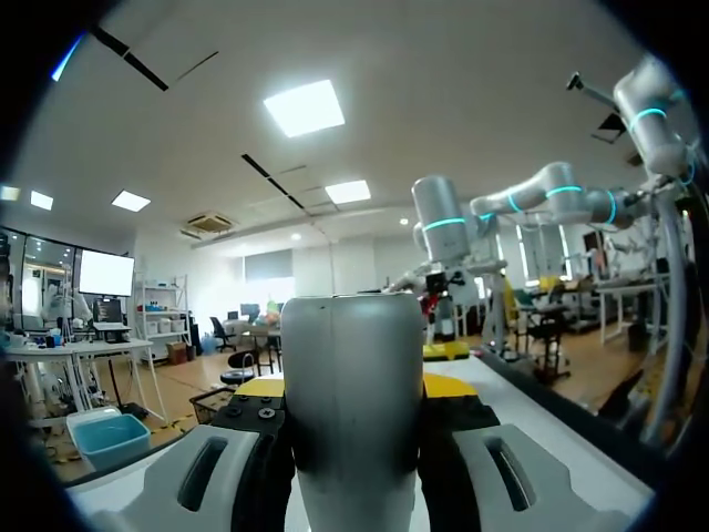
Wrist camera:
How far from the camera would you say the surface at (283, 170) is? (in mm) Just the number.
2620
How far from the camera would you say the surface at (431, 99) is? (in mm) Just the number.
1619
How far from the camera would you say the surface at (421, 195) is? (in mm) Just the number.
480
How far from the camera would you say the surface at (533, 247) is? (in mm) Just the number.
3867
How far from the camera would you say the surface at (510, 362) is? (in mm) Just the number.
1681
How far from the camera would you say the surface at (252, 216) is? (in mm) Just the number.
3860
